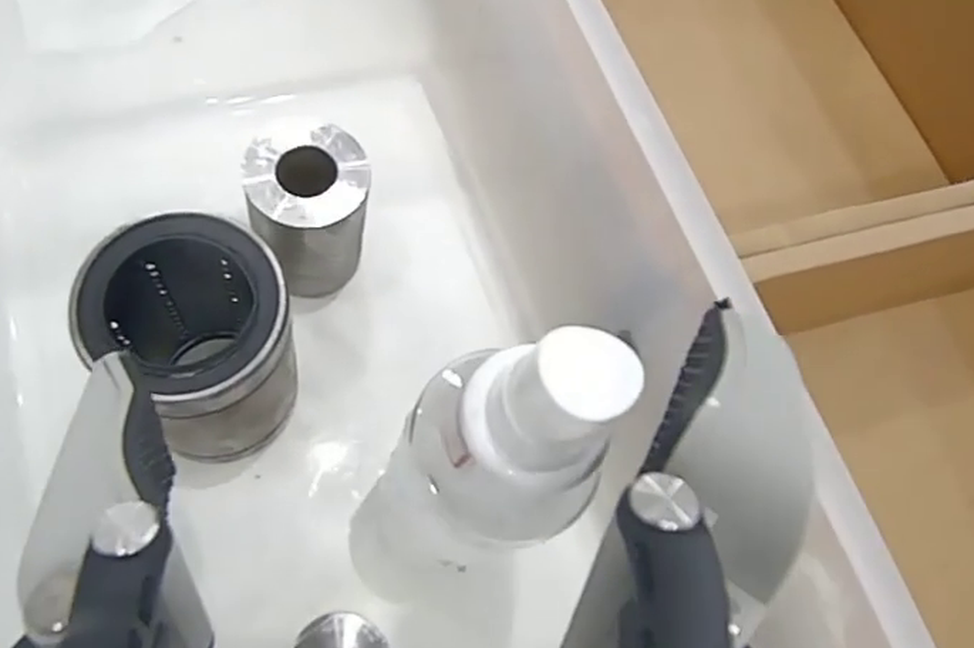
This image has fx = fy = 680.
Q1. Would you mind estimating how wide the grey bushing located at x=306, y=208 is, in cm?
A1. About 3.4 centimeters

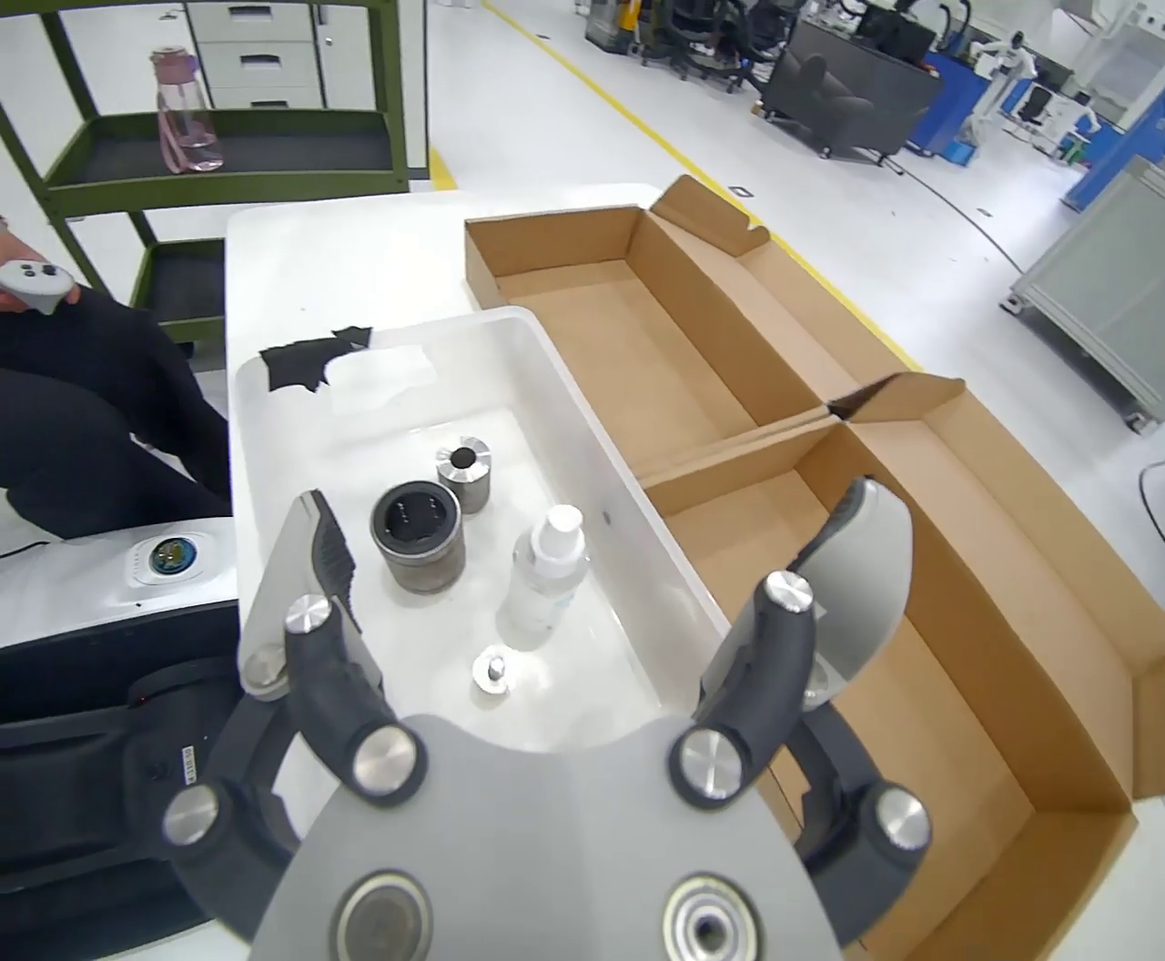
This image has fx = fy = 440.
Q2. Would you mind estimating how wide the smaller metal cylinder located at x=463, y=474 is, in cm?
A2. About 3.4 centimeters

